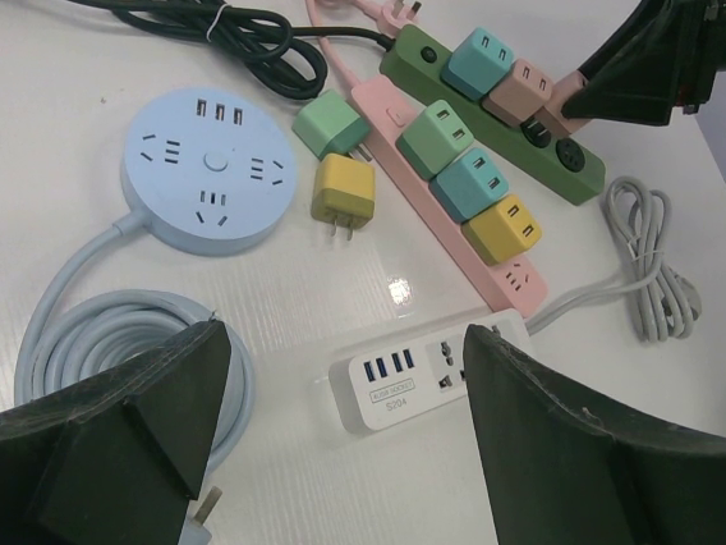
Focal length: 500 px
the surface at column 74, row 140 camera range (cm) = 31.0
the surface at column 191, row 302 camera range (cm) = 26.8
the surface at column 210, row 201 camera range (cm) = 30.8
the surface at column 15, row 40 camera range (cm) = 31.2
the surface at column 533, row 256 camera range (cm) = 46.1
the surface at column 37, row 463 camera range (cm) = 6.2
